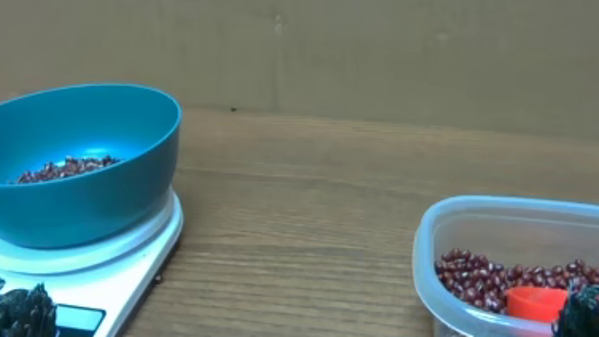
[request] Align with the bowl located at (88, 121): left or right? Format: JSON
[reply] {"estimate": "left"}
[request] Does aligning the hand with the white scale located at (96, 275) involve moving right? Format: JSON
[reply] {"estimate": false}
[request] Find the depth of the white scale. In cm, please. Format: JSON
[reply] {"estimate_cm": 34.8}
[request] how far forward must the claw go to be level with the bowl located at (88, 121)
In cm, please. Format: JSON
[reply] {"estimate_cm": 34.0}
